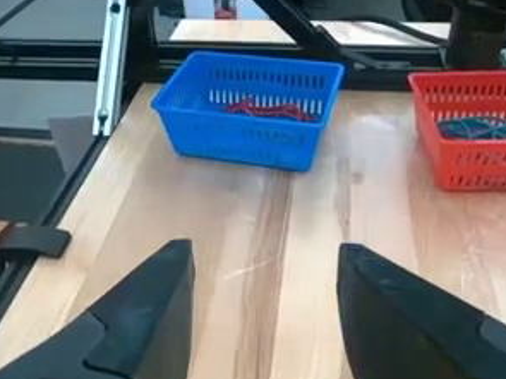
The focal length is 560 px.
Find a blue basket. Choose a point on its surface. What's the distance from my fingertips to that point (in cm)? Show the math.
Where the fingertips would meet: at (270, 261), depth ~ 10.9 cm
Blue basket: at (216, 79), depth ~ 56.2 cm
Forward = object depth - fingertip depth = 56.2 - 10.9 = 45.3 cm
Right of the fingertips ~ -1.0 cm
Down from the fingertips ~ -10.6 cm
Straight-line distance = sqrt(forward**2 + right**2 + down**2) = sqrt(45.3**2 + (-1.0)**2 + (-10.6)**2) = 46.5 cm
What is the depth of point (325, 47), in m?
0.57
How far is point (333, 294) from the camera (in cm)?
37.5
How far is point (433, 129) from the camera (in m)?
0.44
